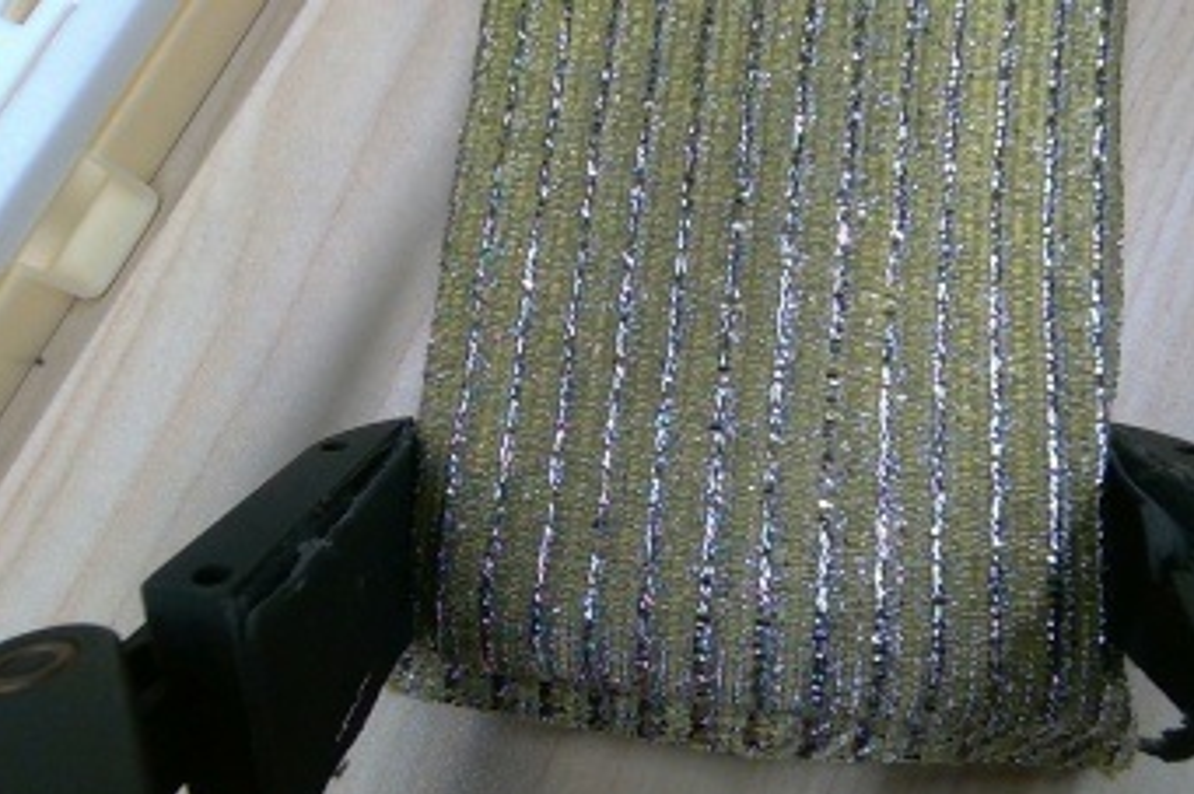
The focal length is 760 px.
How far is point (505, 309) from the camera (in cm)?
9.1
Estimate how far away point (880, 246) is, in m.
0.088
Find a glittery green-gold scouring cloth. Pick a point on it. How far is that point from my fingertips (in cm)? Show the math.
Where the fingertips would meet: at (747, 470), depth ≈ 11.4 cm
Glittery green-gold scouring cloth: at (772, 344), depth ≈ 8.7 cm
Forward = object depth - fingertip depth = 8.7 - 11.4 = -2.7 cm
Right of the fingertips ≈ 0.1 cm
Down from the fingertips ≈ -1.6 cm
Total distance = √(forward² + right² + down²) = √((-2.7)² + 0.1² + (-1.6)²) = 3.1 cm
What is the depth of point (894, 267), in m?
0.088
